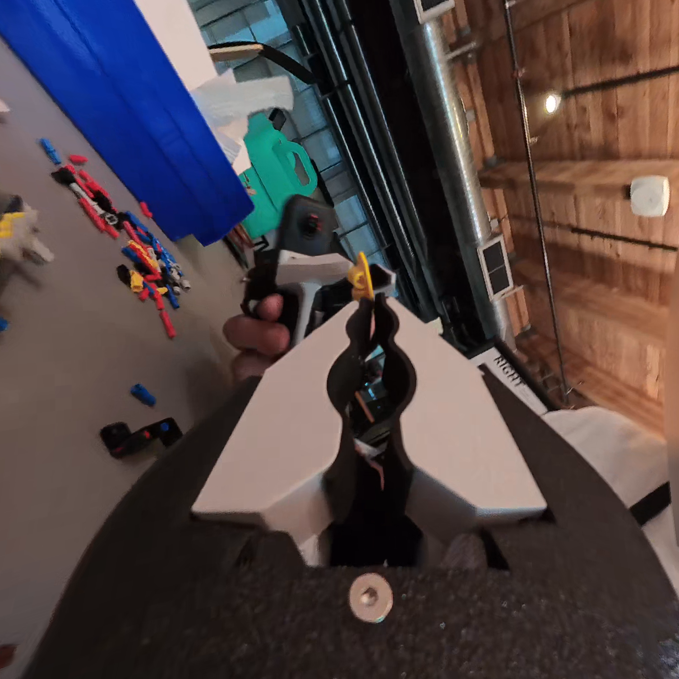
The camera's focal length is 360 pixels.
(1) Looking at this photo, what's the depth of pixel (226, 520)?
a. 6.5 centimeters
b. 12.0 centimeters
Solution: a
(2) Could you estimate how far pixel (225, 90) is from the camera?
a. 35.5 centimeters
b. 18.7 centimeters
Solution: a
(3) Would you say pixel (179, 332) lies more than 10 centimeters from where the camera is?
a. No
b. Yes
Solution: b
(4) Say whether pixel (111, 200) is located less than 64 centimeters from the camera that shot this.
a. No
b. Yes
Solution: b
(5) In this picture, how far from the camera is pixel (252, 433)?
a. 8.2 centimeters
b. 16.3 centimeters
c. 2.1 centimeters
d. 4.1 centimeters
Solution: a
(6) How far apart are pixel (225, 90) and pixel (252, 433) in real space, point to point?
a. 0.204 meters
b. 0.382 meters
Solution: b
